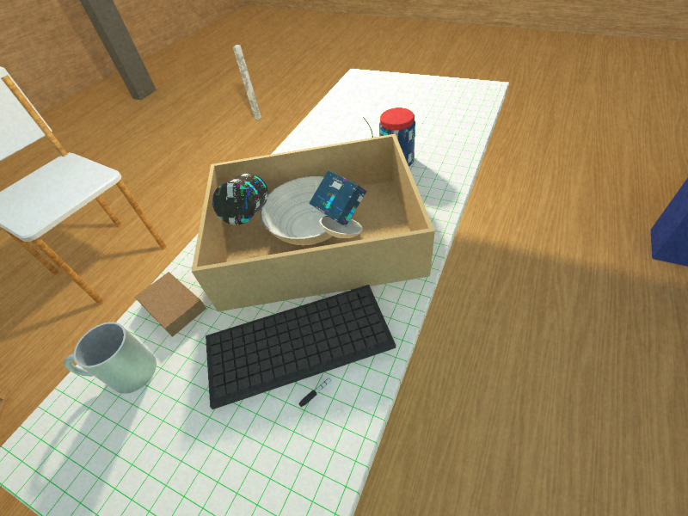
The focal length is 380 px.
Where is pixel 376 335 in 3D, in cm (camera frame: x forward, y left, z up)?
(61.5, -5.3, -12.7)

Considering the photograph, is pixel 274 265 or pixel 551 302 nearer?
pixel 274 265

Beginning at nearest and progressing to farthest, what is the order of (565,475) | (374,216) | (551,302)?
(374,216) → (565,475) → (551,302)

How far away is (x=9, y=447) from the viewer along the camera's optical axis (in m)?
0.58

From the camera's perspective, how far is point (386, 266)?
0.66 m

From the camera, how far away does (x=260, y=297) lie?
0.69 meters

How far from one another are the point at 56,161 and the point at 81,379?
153.4cm

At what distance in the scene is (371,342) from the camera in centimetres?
60.8

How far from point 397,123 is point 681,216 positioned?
1.31 metres

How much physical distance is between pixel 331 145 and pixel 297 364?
46.0 cm

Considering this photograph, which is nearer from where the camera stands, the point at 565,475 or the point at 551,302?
the point at 565,475

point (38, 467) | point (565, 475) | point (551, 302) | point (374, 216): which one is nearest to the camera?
point (38, 467)

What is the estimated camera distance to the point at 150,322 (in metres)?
0.70

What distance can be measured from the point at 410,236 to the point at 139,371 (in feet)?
1.59

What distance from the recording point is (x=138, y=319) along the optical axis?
710 millimetres

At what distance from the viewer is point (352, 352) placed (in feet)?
1.97

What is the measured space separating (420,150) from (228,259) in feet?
1.79

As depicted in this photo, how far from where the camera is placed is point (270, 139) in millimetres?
2520

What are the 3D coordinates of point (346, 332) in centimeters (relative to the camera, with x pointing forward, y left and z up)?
(62.6, -0.4, -12.3)

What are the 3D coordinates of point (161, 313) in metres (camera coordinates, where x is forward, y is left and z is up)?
(0.676, 0.327, -0.099)

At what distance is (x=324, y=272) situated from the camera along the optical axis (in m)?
0.66

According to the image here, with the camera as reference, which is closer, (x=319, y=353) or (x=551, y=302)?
(x=319, y=353)

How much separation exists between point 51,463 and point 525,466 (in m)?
1.19
